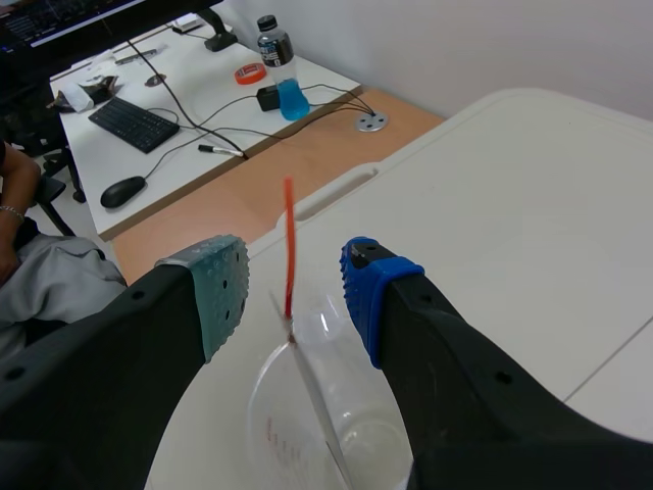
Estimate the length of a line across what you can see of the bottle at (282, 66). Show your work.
Actual span ≈ 5.7 cm
Edges: (270, 71), (294, 63)
Span in the image = √((294 - 270)² + (71 - 63)²) = 25 px
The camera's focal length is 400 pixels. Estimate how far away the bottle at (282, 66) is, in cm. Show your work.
Depth = focal length × actual span / span in the image = 400 × 5.7 / 25 = 91.2 cm
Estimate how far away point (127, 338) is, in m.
0.068
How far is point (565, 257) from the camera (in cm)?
31.6
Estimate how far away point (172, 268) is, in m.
0.086
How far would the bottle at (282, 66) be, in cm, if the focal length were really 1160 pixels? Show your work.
Depth = focal length × actual span / span in the image = 1160 × 5.7 / 25 = 264.5 cm
